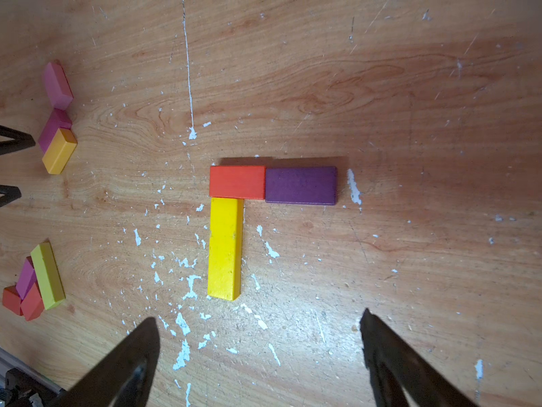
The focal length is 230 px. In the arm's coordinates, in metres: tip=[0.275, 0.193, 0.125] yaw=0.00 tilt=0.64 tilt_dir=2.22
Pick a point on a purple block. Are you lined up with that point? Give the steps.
Purple block: at (293, 185)
Going straight down, the gripper lands at: (315, 265)
Gap right in the picture ≈ -0.015 m
Gap up in the picture ≈ 0.064 m
Picture right, in the arm's axes = (cos(yaw), sin(yaw)) = (cos(0.00), sin(0.00)) = (1.000, 0.000)
Picture up, in the arm's axes = (-sin(yaw), cos(yaw)) = (0.000, 1.000)
Move = gap right * picture right + gap up * picture up = -0.015 * (1.000, 0.000) + 0.064 * (0.000, 1.000) = (-0.015, 0.064) m
New position = tip + move = (0.275, 0.193) + (-0.015, 0.064) = (0.260, 0.257) m
Length of the move = sqrt((-0.015)^2 + 0.064^2) = 0.066 m
Lined up (within 0.02 m)? 0.066 >= 0.02, so no
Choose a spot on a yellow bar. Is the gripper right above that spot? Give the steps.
Yellow bar: at (62, 144)
Going straight down, the gripper lands at: (315, 265)
Gap right in the picture ≈ -0.357 m
Gap up in the picture ≈ 0.130 m
Picture right, in the arm's axes = (cos(yaw), sin(yaw)) = (cos(0.00), sin(0.00)) = (1.000, 0.000)
Picture up, in the arm's axes = (-sin(yaw), cos(yaw)) = (0.000, 1.000)
Move = gap right * picture right + gap up * picture up = -0.357 * (1.000, 0.000) + 0.130 * (0.000, 1.000) = (-0.357, 0.130) m
New position = tip + move = (0.275, 0.193) + (-0.357, 0.130) = (-0.082, 0.323) m
Length of the move = sqrt((-0.357)^2 + 0.130^2) = 0.380 m
Lined up (within 0.02 m)? 0.380 >= 0.02, so no
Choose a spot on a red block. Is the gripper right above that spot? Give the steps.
Red block: at (236, 181)
Going straight down, the gripper lands at: (315, 265)
Gap right in the picture ≈ -0.069 m
Gap up in the picture ≈ 0.070 m
Picture right, in the arm's axes = (cos(yaw), sin(yaw)) = (cos(0.00), sin(0.00)) = (1.000, 0.000)
Picture up, in the arm's axes = (-sin(yaw), cos(yaw)) = (0.000, 1.000)
Move = gap right * picture right + gap up * picture up = -0.069 * (1.000, 0.000) + 0.070 * (0.000, 1.000) = (-0.069, 0.070) m
New position = tip + move = (0.275, 0.193) + (-0.069, 0.070) = (0.206, 0.263) m
Length of the move = sqrt((-0.069)^2 + 0.070^2) = 0.098 m
Lined up (within 0.02 m)? 0.098 >= 0.02, so no
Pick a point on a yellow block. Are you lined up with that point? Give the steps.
Yellow block: at (225, 243)
Going straight down, the gripper lands at: (315, 265)
Gap right in the picture ≈ -0.082 m
Gap up in the picture ≈ 0.015 m
Picture right, in the arm's axes = (cos(yaw), sin(yaw)) = (cos(0.00), sin(0.00)) = (1.000, 0.000)
Picture up, in the arm's axes = (-sin(yaw), cos(yaw)) = (0.000, 1.000)
Move = gap right * picture right + gap up * picture up = -0.082 * (1.000, 0.000) + 0.015 * (0.000, 1.000) = (-0.082, 0.015) m
New position = tip + move = (0.275, 0.193) + (-0.082, 0.015) = (0.193, 0.208) m
Length of the move = sqrt((-0.082)^2 + 0.015^2) = 0.083 m
Lined up (within 0.02 m)? 0.083 >= 0.02, so no
